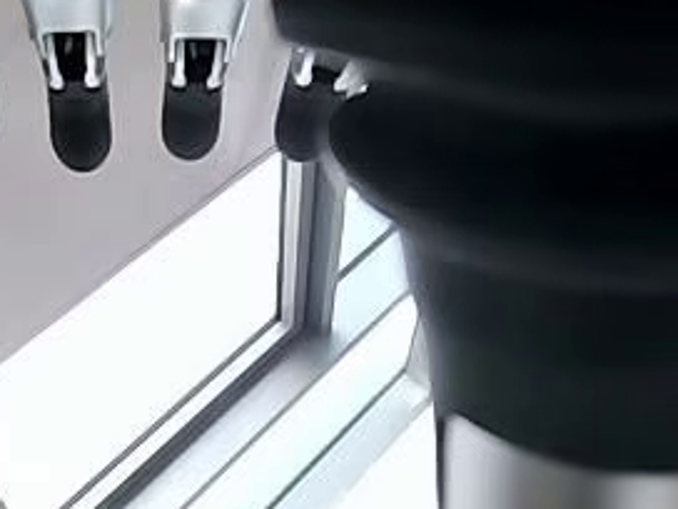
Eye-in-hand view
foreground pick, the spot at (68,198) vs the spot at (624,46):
the spot at (624,46)
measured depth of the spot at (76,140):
0.178 meters
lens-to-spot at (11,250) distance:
0.835 meters
